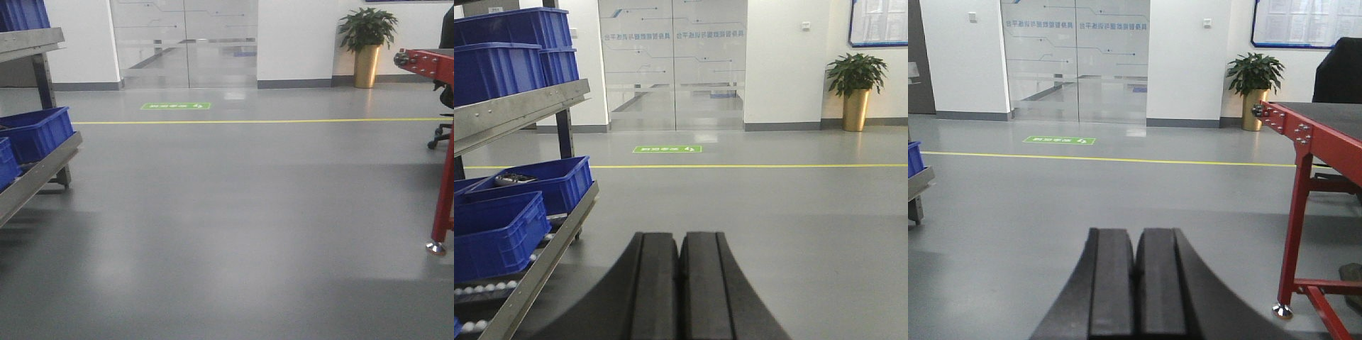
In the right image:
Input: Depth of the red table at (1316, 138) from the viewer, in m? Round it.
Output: It's about 1.15 meters away.
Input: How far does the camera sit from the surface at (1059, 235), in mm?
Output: Roughly 1891 millimeters from the viewpoint.
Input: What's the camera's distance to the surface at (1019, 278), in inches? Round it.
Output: Roughly 61 inches.
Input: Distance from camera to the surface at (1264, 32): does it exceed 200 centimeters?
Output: yes
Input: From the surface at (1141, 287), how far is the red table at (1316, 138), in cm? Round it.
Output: About 122 centimeters.
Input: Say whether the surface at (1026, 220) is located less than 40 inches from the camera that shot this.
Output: no
